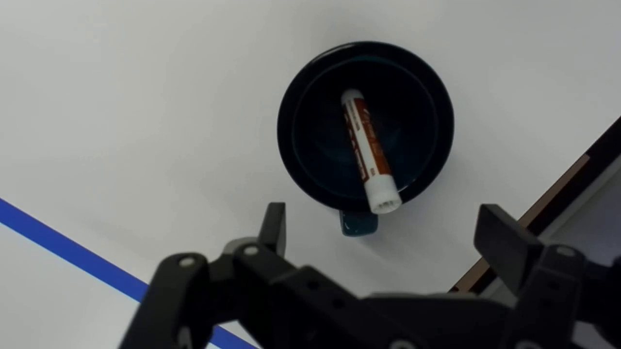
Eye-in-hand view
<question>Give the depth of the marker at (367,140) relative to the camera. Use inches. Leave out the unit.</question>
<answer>8.5</answer>
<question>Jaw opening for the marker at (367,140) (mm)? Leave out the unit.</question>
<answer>16</answer>
